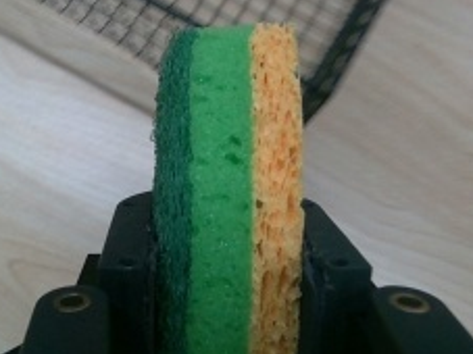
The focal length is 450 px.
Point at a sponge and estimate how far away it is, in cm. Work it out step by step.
Pixel: (228, 190)
Edges: (155, 228), (301, 228)
Span in the image = 301 - 155 = 146 px
True span ≈ 2.6 cm
Depth = focal length × true span / span in the image = 450 × 2.6 / 146 = 8.0 cm
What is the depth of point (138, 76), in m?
0.258
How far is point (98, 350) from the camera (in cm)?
6.1
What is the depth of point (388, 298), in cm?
7.2
